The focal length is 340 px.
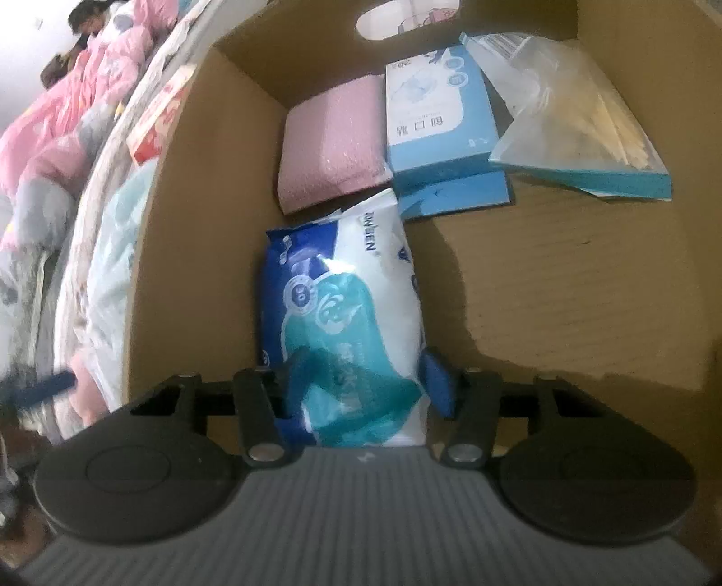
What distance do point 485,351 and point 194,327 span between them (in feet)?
0.507

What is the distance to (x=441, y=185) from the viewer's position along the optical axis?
198 millimetres

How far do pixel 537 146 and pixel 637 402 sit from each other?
153 millimetres

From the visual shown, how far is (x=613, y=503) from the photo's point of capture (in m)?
0.035

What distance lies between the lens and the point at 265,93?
240 mm

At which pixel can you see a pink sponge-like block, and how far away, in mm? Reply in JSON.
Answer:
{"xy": [332, 149], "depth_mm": 215}

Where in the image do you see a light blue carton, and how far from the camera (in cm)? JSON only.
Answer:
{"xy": [440, 122], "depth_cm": 18.9}

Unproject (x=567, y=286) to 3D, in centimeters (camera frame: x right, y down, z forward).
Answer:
(10.9, 0.3, 16.0)

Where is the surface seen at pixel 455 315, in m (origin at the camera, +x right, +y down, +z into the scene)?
(0.050, 0.020, 0.184)

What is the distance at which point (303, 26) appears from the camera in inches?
7.43

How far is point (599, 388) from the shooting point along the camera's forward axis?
14.0 centimetres

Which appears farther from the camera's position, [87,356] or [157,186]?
[87,356]

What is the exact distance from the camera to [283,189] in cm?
22.4

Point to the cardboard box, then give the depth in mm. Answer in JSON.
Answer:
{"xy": [587, 289], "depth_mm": 154}

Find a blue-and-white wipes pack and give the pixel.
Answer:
(348,311)

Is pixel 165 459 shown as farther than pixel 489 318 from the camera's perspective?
No

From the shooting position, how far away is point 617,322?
0.143 m

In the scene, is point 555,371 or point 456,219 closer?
point 555,371

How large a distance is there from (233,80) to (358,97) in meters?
0.098

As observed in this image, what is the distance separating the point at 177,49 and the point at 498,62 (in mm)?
825

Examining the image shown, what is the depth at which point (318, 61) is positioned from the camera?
0.218 meters
